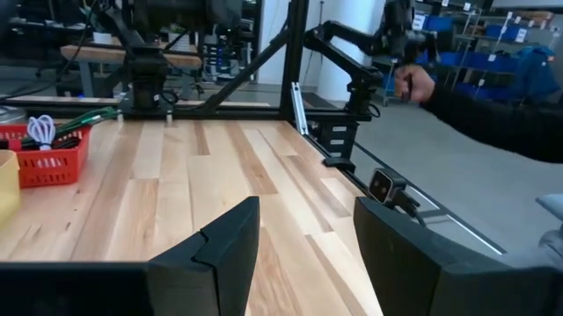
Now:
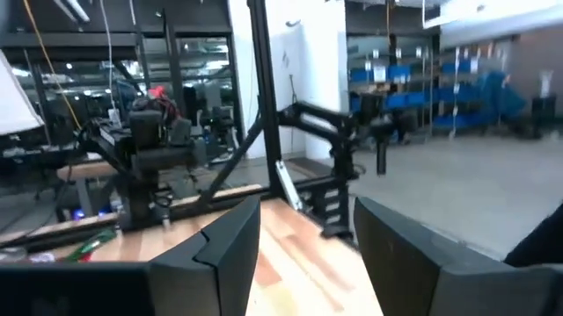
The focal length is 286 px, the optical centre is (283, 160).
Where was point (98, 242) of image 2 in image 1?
[98, 116]
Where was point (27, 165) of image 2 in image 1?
[29, 39]
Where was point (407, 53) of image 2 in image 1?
[455, 4]
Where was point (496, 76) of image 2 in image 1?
[540, 52]
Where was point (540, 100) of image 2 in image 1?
out of view
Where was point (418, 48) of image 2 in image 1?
[467, 2]
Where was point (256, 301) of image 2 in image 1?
hidden
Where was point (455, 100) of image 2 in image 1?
[485, 71]
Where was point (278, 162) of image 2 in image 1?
[294, 83]
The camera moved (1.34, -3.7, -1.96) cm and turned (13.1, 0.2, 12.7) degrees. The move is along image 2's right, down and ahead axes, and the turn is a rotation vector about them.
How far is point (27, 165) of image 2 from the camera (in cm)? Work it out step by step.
In image 1: (29, 39)
Lens distortion: small
Without the rotation = (29, 39) rotated by (-13.1, -0.2, -12.7) degrees = (26, 165)
Shift in x = 26 - 27 = -1 px, too small to triangulate
Depth ≈ 366.2 cm
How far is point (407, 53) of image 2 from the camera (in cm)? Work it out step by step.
In image 1: (455, 4)
Lens distortion: small
Without the rotation = (455, 4) rotated by (-13.1, -0.2, -12.7) degrees = (409, 51)
Shift in x = 409 - 407 = 2 px, too small to triangulate
Depth ≈ 501.5 cm
